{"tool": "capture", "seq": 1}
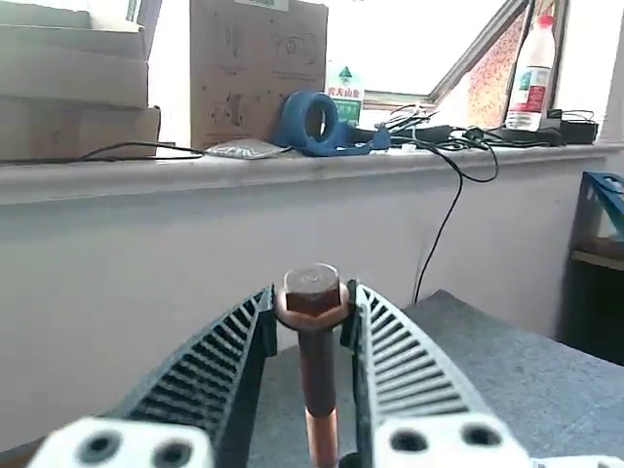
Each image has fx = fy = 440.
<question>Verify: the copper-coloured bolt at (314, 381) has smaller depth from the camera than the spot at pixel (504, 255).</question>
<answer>yes</answer>
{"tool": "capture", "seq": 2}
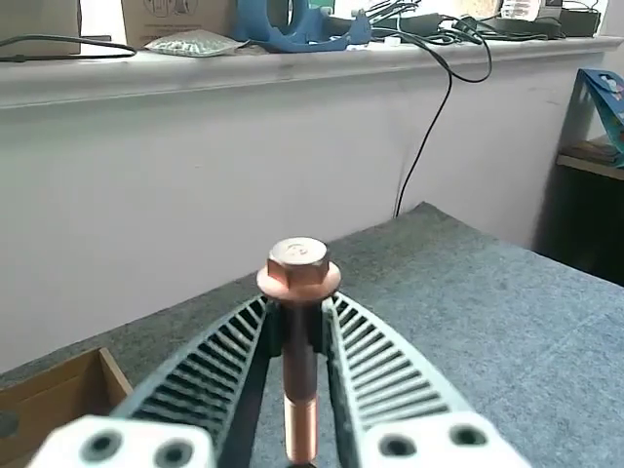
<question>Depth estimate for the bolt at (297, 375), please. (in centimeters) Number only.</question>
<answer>11.1</answer>
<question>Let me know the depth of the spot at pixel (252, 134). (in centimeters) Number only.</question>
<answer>47.6</answer>
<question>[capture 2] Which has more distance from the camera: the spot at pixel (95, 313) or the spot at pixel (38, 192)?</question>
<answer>spot at pixel (95, 313)</answer>
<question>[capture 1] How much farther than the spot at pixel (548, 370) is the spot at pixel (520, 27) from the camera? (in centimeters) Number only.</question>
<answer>49.7</answer>
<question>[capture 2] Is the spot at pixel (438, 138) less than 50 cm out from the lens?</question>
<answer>no</answer>
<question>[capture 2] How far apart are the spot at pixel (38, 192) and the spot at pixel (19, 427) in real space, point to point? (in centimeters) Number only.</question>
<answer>18.4</answer>
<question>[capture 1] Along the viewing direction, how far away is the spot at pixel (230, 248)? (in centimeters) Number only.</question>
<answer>51.1</answer>
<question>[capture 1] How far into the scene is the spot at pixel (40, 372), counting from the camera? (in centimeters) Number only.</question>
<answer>42.2</answer>
